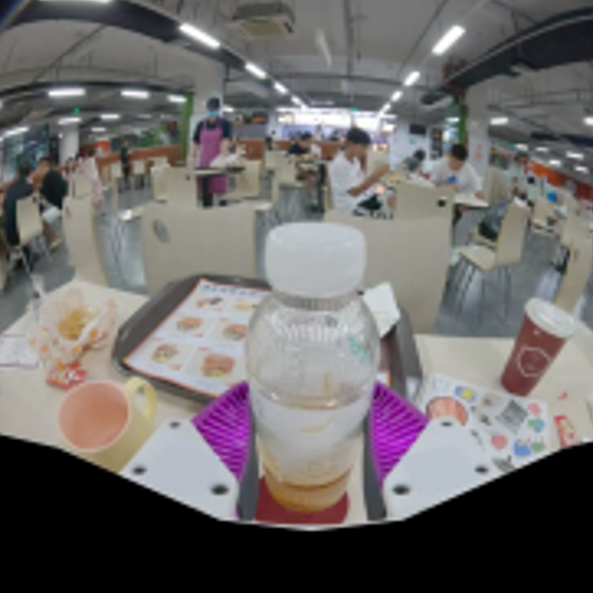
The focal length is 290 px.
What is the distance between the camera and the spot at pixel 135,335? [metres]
0.392 metres
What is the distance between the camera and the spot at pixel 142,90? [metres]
5.062 metres
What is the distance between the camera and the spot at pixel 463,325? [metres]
1.898 metres
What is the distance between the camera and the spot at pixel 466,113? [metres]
4.564 metres
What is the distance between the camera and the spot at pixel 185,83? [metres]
5.407 metres
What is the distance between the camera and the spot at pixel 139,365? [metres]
0.354 metres
